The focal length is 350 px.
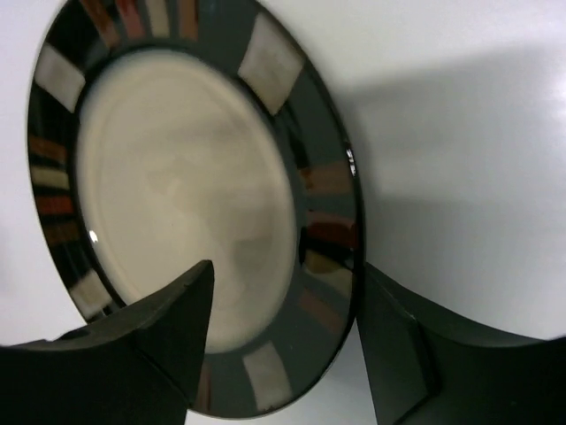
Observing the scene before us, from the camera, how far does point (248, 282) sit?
0.550 feet

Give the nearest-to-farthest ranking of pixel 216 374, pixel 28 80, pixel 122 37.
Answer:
pixel 122 37
pixel 216 374
pixel 28 80

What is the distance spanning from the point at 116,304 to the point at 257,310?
0.368 ft

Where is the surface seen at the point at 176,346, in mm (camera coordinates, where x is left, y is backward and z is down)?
(31, -95, 36)

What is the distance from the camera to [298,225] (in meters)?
0.142

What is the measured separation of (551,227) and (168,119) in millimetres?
163

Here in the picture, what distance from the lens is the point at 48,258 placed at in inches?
11.36

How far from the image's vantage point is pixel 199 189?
0.172 metres

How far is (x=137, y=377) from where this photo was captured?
0.232 feet

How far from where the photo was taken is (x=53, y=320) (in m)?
0.311

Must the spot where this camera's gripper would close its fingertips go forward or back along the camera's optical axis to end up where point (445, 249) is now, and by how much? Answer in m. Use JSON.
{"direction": "back", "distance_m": 0.022}

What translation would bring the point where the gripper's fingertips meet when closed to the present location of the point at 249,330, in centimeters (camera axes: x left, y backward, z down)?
(1.7, -2.3, 3.5)

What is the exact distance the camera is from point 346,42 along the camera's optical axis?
0.128m

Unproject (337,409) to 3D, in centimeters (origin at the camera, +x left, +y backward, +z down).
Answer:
(-2.3, -16.9, 9.4)

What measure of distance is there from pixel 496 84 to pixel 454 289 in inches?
2.83

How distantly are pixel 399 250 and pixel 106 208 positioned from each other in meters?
0.175

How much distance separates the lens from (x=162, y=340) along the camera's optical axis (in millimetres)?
84

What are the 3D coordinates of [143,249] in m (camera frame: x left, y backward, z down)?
(0.087, -0.206, 0.019)

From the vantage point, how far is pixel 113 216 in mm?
213

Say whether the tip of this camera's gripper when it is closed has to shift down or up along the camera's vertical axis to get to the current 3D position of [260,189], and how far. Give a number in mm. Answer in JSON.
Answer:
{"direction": "up", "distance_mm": 34}

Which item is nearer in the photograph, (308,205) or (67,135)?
(308,205)

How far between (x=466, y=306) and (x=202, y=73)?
0.467 ft

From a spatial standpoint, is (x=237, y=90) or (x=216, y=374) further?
(x=216, y=374)

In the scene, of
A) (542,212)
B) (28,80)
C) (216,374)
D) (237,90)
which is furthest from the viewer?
(28,80)

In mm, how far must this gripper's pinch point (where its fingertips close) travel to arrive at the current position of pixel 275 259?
8

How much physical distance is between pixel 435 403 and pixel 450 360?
13 mm
